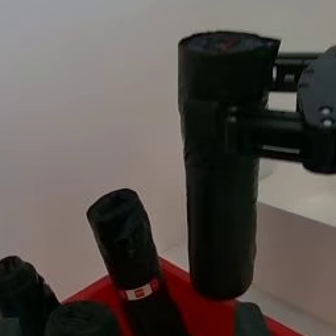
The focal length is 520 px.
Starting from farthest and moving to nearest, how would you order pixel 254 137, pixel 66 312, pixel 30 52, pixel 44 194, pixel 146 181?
pixel 146 181 → pixel 44 194 → pixel 30 52 → pixel 66 312 → pixel 254 137

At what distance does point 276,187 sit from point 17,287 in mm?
371

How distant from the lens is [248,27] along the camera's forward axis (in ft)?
2.118

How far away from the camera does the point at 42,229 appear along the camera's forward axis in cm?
53.7

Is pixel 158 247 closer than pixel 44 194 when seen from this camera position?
No

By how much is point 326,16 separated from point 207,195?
1.716 feet

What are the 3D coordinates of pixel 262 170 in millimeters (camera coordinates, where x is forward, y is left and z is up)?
(621, -108, -3)

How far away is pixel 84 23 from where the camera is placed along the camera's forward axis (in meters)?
0.519

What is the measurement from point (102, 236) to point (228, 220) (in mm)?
130

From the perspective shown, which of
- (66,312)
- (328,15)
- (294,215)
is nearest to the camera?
(66,312)

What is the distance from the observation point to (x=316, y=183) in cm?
64.9

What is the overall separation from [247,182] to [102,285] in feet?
0.783

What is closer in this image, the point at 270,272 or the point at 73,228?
the point at 270,272

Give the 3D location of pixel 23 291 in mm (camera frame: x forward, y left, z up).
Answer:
(345, 98, -84)

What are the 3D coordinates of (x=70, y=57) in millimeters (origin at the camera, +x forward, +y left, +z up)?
(518, 99, 112)

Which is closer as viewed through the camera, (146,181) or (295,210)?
(146,181)

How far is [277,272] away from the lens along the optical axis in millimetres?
485

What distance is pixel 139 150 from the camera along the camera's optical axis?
589mm

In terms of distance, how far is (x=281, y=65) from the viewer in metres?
0.294

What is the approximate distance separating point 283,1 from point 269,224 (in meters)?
0.342

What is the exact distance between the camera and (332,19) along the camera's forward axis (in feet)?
2.397

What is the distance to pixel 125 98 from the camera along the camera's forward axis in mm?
565

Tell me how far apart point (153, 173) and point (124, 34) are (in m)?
0.161
